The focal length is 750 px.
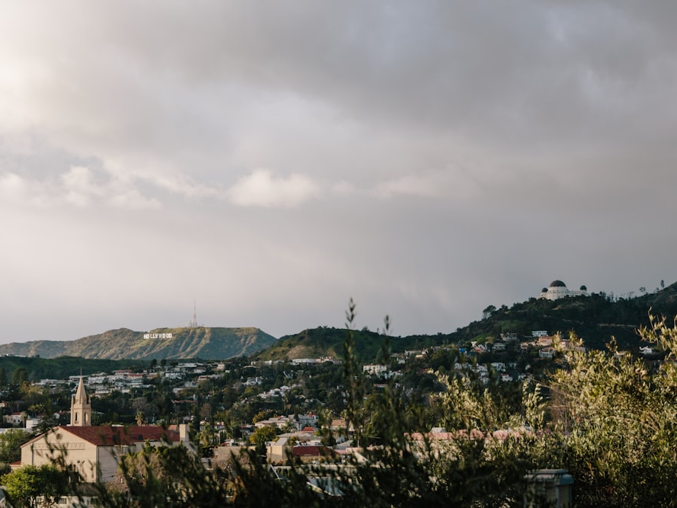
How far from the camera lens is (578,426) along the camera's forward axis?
47.1ft

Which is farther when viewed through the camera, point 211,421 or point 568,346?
point 568,346

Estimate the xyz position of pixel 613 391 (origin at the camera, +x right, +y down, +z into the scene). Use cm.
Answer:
(469, 235, 1288)

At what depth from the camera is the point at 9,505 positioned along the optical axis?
9347 millimetres

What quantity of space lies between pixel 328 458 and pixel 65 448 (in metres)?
3.80

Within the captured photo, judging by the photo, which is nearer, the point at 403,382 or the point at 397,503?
the point at 397,503

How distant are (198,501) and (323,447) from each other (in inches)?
71.5

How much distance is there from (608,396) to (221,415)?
6592mm

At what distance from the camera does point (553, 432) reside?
45.4ft

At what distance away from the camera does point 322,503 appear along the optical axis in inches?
330

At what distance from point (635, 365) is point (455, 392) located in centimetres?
323

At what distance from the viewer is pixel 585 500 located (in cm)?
1228

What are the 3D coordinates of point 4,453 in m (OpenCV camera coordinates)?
(-35.17, 21.05, 78.81)

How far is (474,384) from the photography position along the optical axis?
1197 centimetres

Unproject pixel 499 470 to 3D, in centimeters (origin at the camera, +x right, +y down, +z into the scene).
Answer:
(200, 269, 939)

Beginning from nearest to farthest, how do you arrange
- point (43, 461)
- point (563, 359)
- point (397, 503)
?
point (397, 503)
point (563, 359)
point (43, 461)

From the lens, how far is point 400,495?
8149 millimetres

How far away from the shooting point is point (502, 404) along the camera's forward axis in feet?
36.6

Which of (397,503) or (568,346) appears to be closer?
(397,503)

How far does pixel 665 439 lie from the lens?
11.8 m

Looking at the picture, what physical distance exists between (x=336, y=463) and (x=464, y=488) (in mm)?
1577

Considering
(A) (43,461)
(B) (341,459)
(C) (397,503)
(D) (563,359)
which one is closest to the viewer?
(C) (397,503)

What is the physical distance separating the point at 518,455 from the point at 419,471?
3.40m
